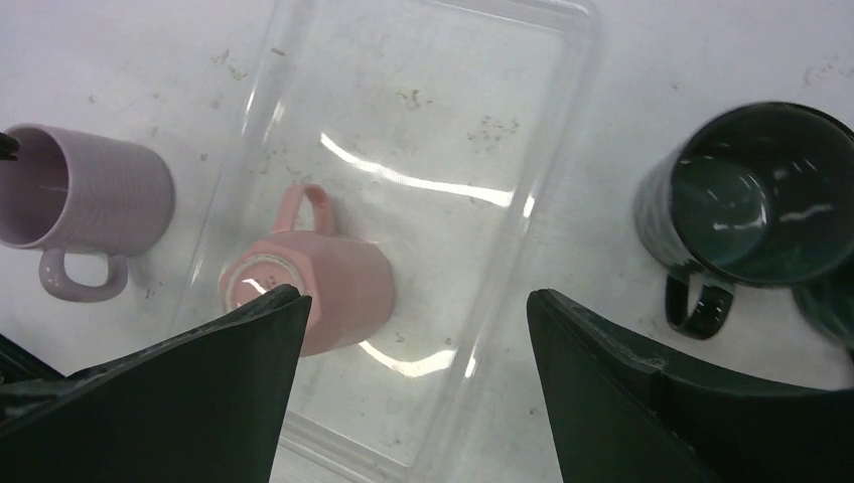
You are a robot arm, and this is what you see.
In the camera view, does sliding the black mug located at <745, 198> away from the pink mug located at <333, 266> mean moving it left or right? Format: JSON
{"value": "right"}
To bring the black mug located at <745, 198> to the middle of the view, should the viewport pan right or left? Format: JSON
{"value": "right"}
